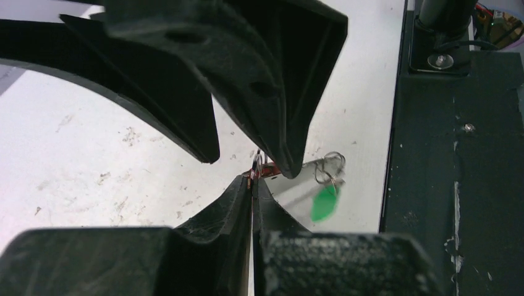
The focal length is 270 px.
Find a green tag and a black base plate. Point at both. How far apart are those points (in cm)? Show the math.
Green tag: at (325, 202), depth ≈ 28.7 cm
Black base plate: at (458, 185), depth ≈ 27.2 cm
Gap in the image plane ≈ 13.4 cm
Depth gap = 28.7 − 27.2 = 1.5 cm
Distance = √(gap in the image plane² + depth gap²) = √(13.4² + 1.5²) = 13.5 cm
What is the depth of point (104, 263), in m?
0.031
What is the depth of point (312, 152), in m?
0.324
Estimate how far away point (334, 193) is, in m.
0.291
